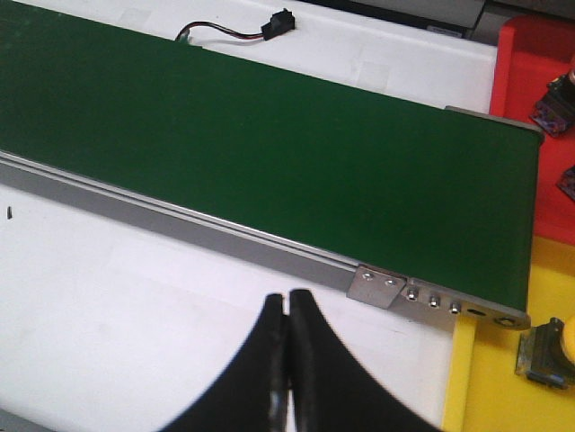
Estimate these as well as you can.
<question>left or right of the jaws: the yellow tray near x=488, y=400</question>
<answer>Right, as far as I can tell.</answer>
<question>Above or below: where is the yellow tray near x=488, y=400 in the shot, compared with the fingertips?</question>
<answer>The yellow tray near x=488, y=400 appears below the fingertips in the shot.</answer>
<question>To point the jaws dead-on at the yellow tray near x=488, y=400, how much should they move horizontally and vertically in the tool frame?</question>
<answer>Shift 143 millimetres right and 173 millimetres down.</answer>
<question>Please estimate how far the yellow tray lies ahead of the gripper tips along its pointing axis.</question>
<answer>It's 155 millimetres.</answer>
